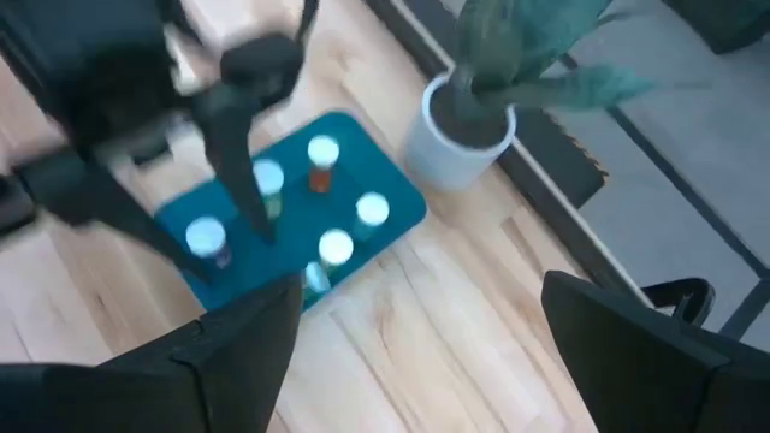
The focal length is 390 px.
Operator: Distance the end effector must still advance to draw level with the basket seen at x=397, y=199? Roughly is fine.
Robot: about 24 centimeters
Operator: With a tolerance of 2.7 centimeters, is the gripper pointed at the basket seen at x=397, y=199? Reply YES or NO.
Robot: NO
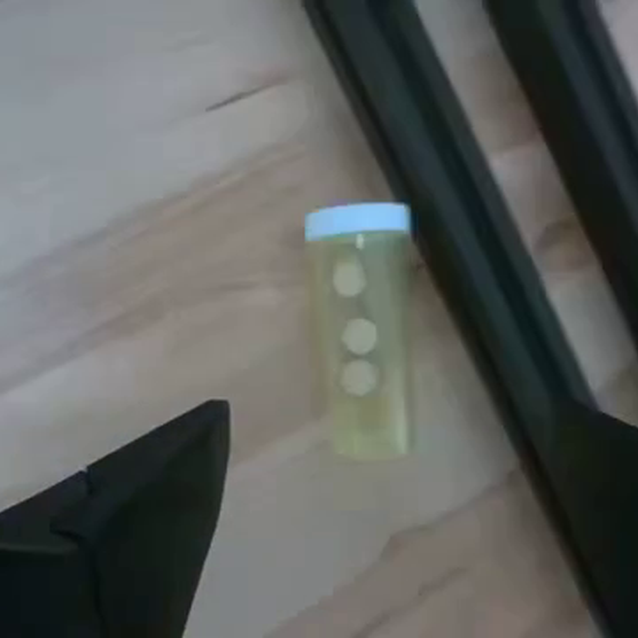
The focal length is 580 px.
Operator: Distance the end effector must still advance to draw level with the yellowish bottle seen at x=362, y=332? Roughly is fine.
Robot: about 6 centimeters
